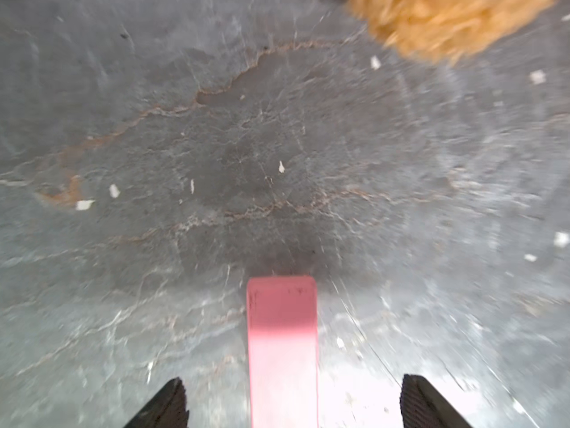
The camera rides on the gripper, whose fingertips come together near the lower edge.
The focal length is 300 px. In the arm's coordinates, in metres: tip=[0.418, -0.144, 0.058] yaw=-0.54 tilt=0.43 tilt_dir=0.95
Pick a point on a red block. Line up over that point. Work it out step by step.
Red block: at (282, 297)
Spot straight below the gripper: (293, 361)
Offset right in the image: about -0.004 m
Offset up in the image: about 0.024 m
Image right, in the arm's axes = (cos(yaw), sin(yaw)) = (cos(-0.54), sin(-0.54)) = (0.858, -0.514)
Image up, in the arm's axes = (-sin(yaw), cos(yaw)) = (0.514, 0.858)
Move = offset right * image right + offset up * image up = -0.004 * (0.858, -0.514) + 0.024 * (0.514, 0.858) = (0.009, 0.023) m
New position = tip + move = (0.418, -0.144) + (0.009, 0.023) = (0.427, -0.121) m
Distance to move = sqrt(0.009^2 + 0.023^2) = 0.025 m
Already lined up (within 0.02 m)? 0.025 >= 0.02, so no
